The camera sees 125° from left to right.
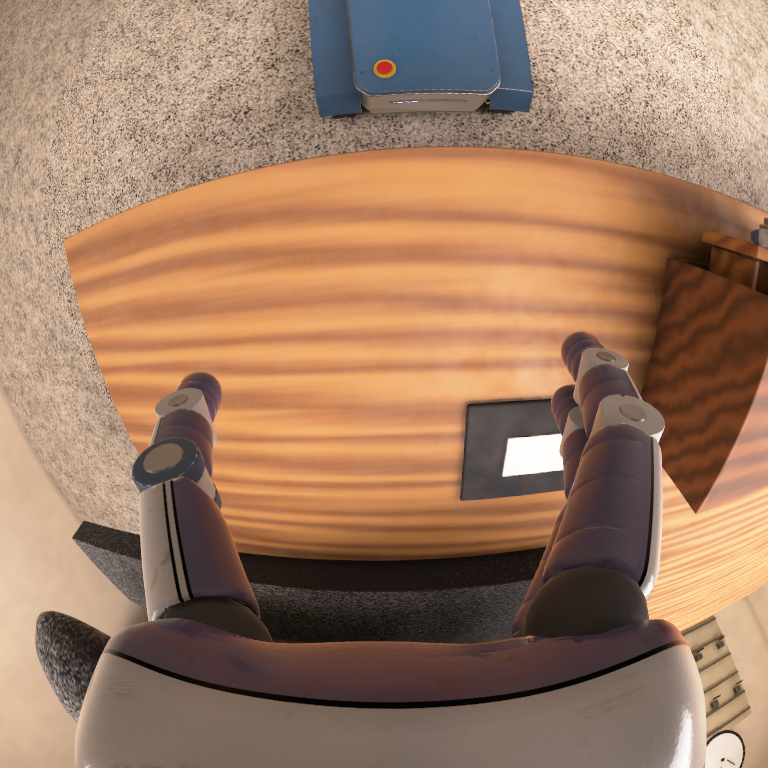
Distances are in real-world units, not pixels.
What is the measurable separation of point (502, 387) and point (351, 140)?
86.9 cm

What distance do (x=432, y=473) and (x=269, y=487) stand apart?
0.718 ft

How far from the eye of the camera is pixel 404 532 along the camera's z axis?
479mm

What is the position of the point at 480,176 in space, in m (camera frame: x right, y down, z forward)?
(0.083, -0.180, 0.260)

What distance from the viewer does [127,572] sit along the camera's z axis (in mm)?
543

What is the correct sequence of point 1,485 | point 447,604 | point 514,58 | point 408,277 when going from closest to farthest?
point 408,277 < point 447,604 < point 514,58 < point 1,485

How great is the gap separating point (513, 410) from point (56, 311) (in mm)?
1832

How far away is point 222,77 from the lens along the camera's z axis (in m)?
0.708

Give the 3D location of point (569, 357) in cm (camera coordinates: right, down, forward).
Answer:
(6.5, -0.9, 11.1)

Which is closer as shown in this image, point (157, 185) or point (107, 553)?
point (107, 553)

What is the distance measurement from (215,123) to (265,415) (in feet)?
3.303

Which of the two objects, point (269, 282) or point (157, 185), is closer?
point (269, 282)

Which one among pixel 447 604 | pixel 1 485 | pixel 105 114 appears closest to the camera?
pixel 447 604

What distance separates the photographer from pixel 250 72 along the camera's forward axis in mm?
708

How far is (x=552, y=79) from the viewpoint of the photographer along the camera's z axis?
68.3 cm

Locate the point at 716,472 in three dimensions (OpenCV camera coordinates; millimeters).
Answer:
(311, 83, 216)

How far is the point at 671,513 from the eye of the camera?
0.473m

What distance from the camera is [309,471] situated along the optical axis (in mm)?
427

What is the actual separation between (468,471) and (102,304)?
0.495 meters

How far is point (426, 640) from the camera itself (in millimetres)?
574

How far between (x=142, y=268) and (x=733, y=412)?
0.598 m

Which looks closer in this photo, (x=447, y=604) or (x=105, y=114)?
(x=447, y=604)

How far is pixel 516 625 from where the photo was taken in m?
0.056
